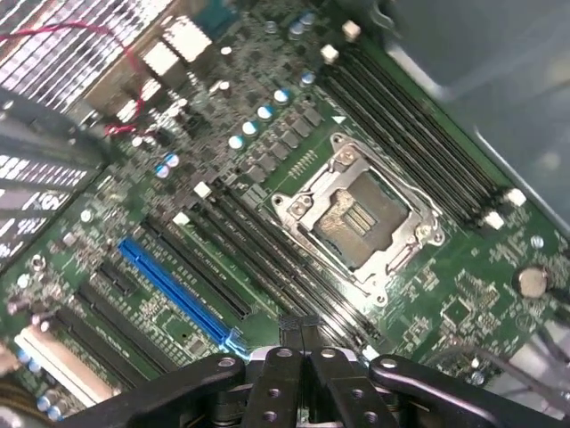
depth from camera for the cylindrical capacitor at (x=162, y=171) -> ~21.8 cm
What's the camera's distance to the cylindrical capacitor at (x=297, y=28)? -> ~22.1 cm
